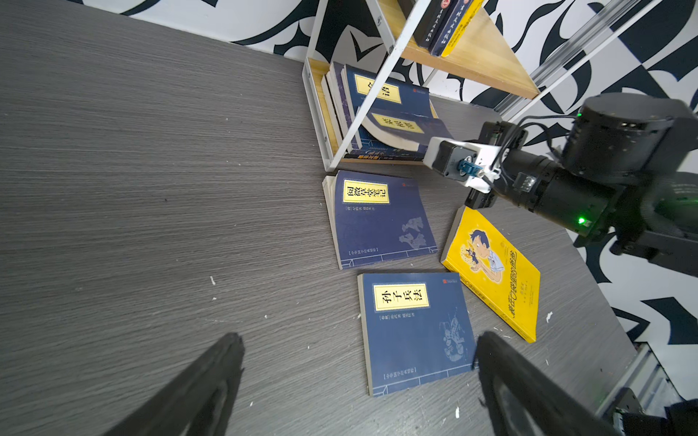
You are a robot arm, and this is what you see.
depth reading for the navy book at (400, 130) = 38.0 centimeters
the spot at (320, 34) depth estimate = 48.5 centimeters
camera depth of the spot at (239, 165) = 33.0 centimeters
